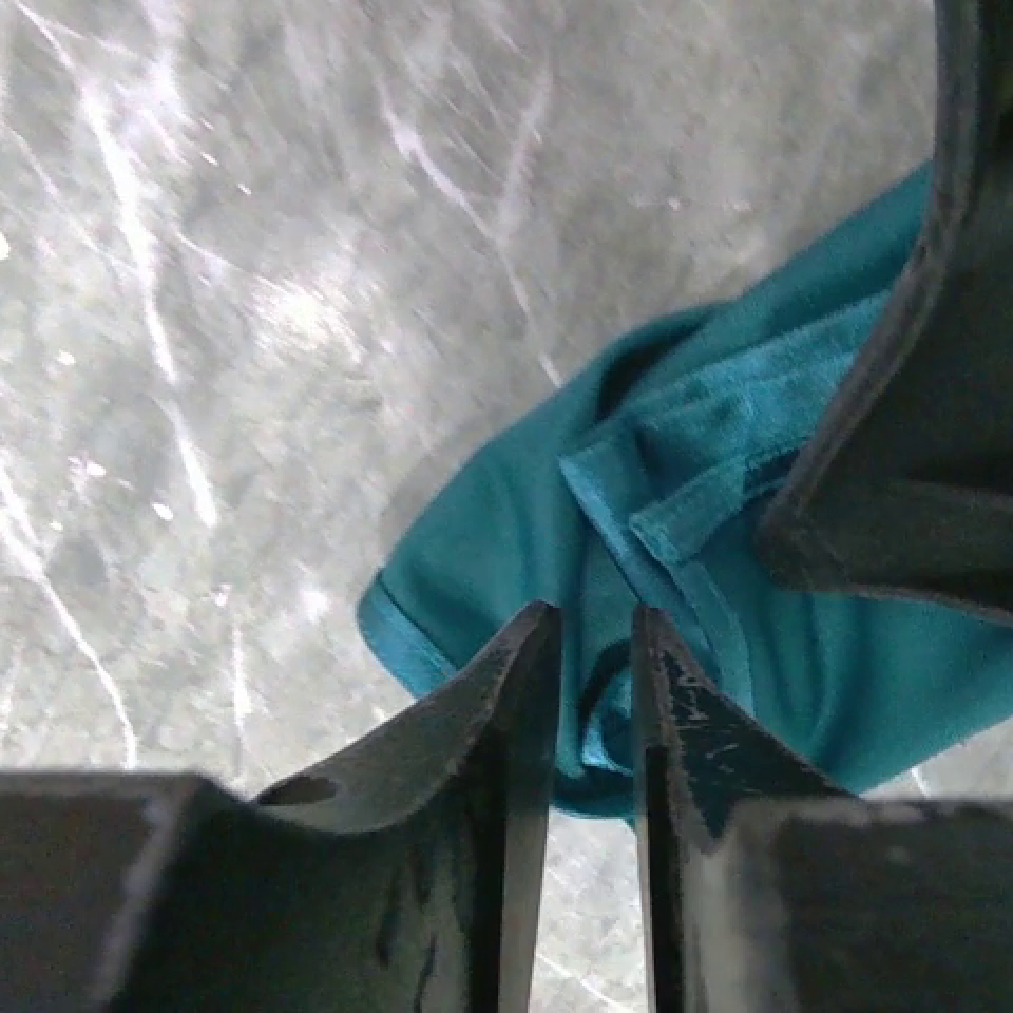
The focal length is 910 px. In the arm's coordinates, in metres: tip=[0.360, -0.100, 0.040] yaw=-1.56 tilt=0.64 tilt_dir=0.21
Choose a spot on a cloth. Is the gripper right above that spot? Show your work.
Cloth: pixel (598, 511)
Spot straight below the gripper: (601, 604)
Error right in the image ≈ 0.000 m
Error up in the image ≈ 0.017 m
Image right, in the arm's axes = (cos(yaw), sin(yaw)) = (cos(-1.56), sin(-1.56)) = (0.011, -1.000)
Image up, in the arm's axes = (-sin(yaw), cos(yaw)) = (1.000, 0.011)
Move = error right * image right + error up * image up = 0.000 * (0.011, -1.000) + 0.017 * (1.000, 0.011) = (0.017, 0.000) m
Goal = tip + move = (0.360, -0.100) + (0.017, 0.000) = (0.377, -0.100) m
Length of the move = sqrt(0.017^2 + 0.000^2) = 0.017 m
Lined up (within 0.02 m)? 0.017 < 0.02, so yes
